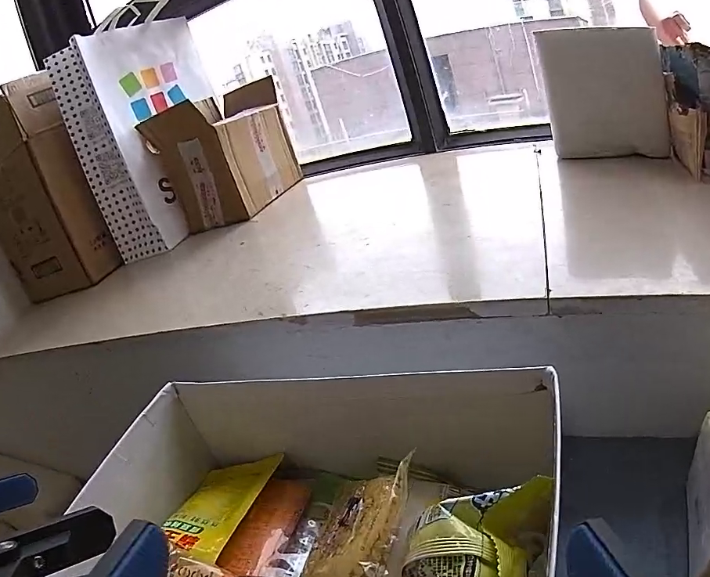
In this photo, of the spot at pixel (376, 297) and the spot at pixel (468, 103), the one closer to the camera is the spot at pixel (376, 297).
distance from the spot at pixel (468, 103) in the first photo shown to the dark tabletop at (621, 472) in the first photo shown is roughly 0.684 m
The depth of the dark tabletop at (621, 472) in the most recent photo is 0.295 m.
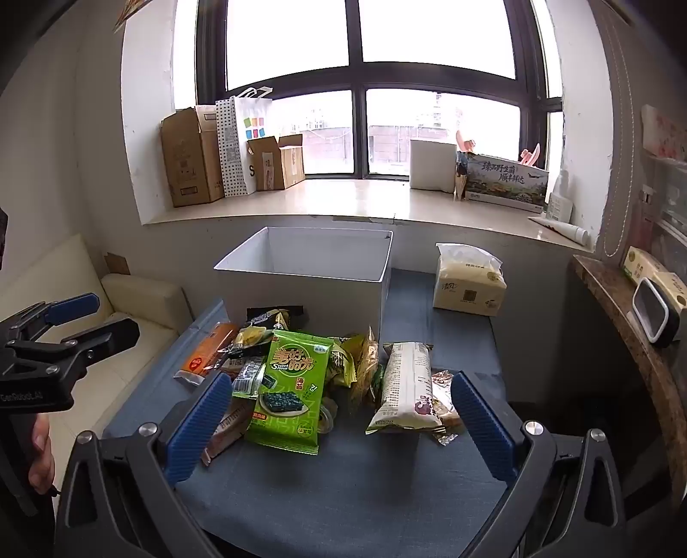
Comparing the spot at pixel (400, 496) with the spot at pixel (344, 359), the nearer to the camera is the spot at pixel (400, 496).
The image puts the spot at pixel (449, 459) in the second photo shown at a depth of 0.250 m.
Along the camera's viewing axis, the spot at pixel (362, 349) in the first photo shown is 0.365 m out.
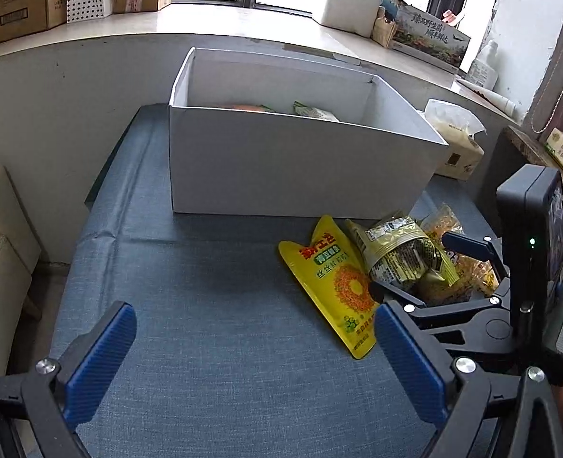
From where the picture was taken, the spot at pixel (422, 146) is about 0.270 m away.
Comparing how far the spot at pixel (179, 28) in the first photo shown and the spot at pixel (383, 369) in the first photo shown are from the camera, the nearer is the spot at pixel (383, 369) in the first photo shown.
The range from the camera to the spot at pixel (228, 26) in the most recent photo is 0.443 m.
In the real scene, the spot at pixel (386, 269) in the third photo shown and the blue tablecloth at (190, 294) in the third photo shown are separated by 0.172 m, point to point.
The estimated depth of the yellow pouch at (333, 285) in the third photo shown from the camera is 0.250 m.
